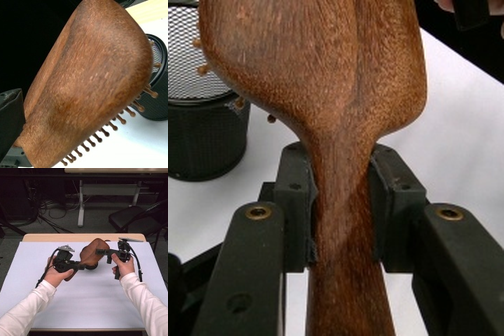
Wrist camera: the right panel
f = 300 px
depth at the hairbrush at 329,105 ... 7.6 cm.
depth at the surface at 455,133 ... 36.5 cm.
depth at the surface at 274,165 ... 26.7 cm.
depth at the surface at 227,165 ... 24.2 cm.
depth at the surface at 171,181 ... 23.1 cm.
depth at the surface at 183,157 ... 20.7 cm.
